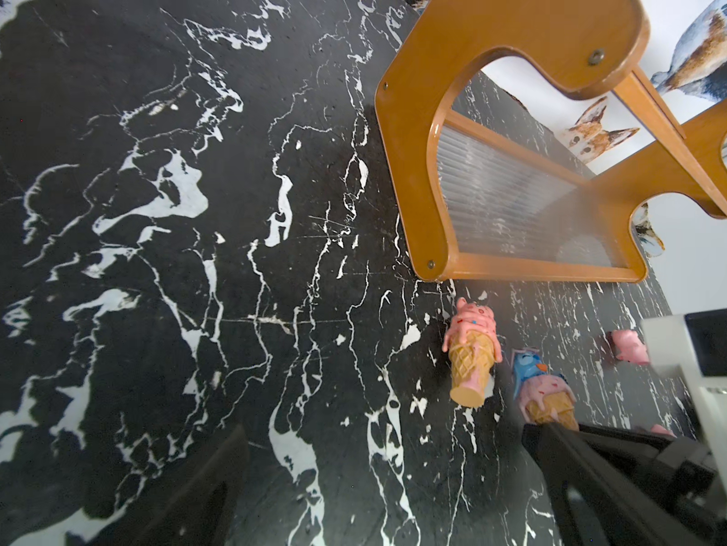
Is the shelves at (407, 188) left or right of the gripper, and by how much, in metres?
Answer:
right: 0.011
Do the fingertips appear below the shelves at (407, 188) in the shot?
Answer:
yes
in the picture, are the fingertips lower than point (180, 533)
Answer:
no
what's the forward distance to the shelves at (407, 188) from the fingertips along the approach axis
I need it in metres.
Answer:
0.189
